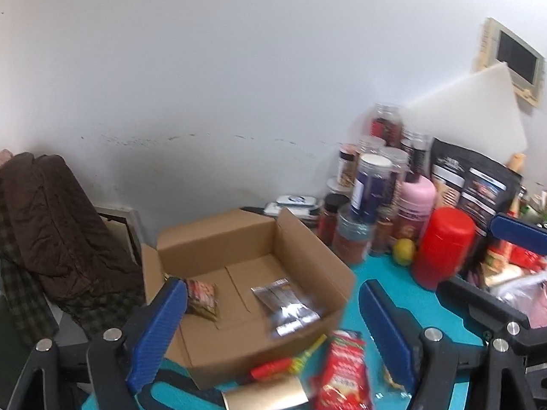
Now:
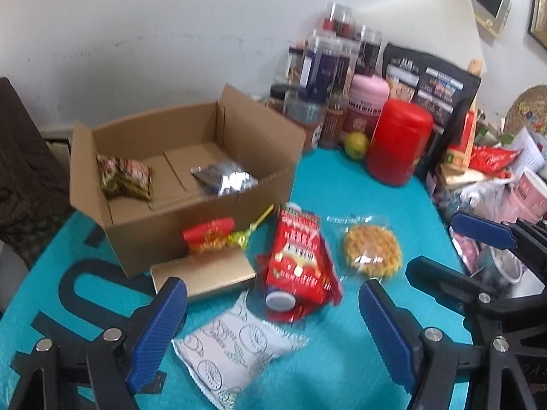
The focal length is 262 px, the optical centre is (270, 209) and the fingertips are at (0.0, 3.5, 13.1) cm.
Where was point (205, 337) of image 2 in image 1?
out of view
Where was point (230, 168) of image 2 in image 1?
[288, 299]
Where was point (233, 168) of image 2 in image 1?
[290, 299]
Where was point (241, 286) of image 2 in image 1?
[295, 407]
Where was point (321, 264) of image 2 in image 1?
[361, 388]
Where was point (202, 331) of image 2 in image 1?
out of view
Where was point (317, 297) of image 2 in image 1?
out of view
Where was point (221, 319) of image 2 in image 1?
out of view
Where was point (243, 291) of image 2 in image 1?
out of view
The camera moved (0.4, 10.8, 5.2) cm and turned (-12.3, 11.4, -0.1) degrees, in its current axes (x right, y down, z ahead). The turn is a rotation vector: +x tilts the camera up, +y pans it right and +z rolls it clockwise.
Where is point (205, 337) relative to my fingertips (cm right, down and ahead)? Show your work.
Same point in image 1: out of view, so can't triangulate
Estimated depth: about 19.7 cm
Right of the camera: about -5.4 cm
Down from the camera: about 10.8 cm
Offset = (right, down, depth) - fingertips = (-5.4, 10.8, 19.7) - (0.0, 3.5, 13.1) = (-5.4, 7.3, 6.6) cm
Between the fingers? no
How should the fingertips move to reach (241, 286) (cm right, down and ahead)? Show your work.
Same point in image 1: (295, 407)
Lens distortion: too large to triangulate
Estimated depth: about 24.9 cm
Right of the camera: about -2.8 cm
Down from the camera: about 7.6 cm
Offset = (right, down, depth) - fingertips = (-2.8, 7.6, 24.9) - (0.0, 3.5, 13.1) = (-2.8, 4.1, 11.8) cm
Between the fingers? no
